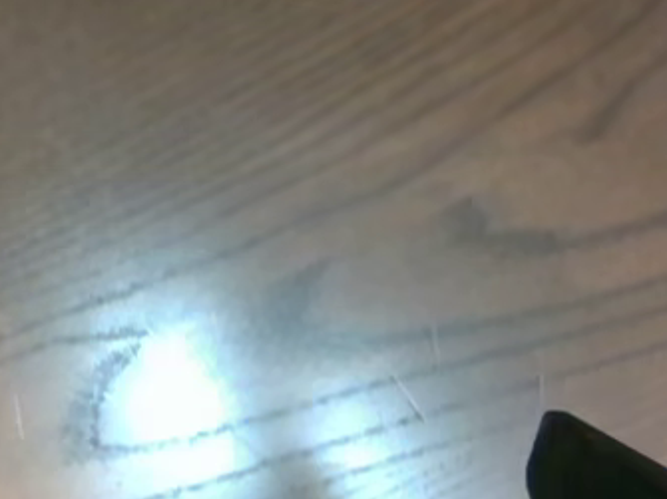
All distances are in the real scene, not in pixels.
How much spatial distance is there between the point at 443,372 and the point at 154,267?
0.388 ft

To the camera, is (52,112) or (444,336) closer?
(52,112)

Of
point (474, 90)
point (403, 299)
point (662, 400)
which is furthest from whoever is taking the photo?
point (662, 400)

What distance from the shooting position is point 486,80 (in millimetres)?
230

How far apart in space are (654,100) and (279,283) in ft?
0.47

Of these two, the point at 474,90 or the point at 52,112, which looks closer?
the point at 52,112

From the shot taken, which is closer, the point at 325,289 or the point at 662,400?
the point at 325,289

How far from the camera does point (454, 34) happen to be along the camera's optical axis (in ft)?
0.73

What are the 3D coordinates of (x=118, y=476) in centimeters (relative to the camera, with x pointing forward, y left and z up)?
(25.8, 8.8, -9.4)

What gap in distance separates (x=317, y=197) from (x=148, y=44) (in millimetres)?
79

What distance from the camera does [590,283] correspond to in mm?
260

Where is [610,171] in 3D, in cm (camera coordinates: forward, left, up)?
(24.7, -9.5, 2.8)

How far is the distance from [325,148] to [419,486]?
0.15 m

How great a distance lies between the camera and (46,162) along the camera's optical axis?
0.21 metres

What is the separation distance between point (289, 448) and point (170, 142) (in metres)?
0.13

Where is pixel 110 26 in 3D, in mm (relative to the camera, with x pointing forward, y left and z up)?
(204, 74, 75)

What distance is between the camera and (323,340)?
0.25m

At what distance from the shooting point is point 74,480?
256 mm

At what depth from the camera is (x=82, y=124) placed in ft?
0.70

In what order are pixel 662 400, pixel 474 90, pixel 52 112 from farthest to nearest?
1. pixel 662 400
2. pixel 474 90
3. pixel 52 112

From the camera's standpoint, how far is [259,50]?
214 mm

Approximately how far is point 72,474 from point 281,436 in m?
0.09

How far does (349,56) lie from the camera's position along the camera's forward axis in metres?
0.22
